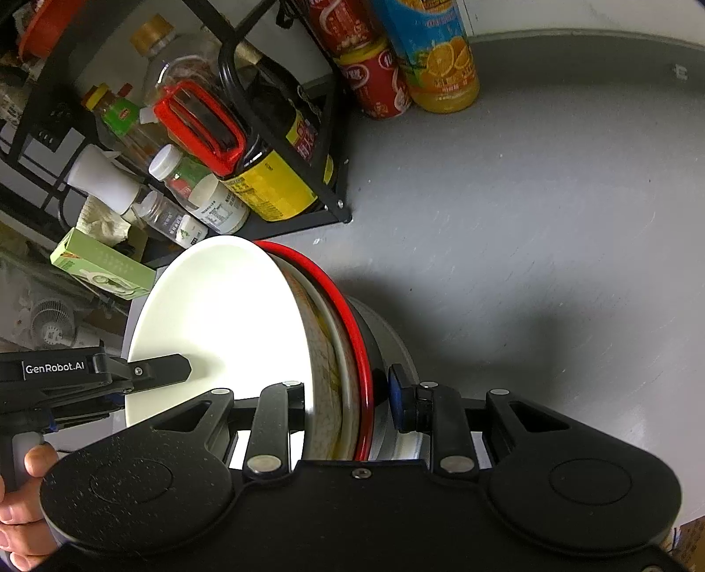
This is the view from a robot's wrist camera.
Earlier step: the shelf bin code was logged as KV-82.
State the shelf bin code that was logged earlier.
The shelf bin code logged earlier was KV-82.
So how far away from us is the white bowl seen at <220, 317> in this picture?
approximately 172 mm
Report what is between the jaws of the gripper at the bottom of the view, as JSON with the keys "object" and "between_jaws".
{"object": "stack of bowls or plates", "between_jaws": true}
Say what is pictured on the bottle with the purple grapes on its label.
No bottle with purple grapes is visible; the blue-labelled bottle at the top shows oranges.
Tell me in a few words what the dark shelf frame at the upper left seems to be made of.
Black-coated metal
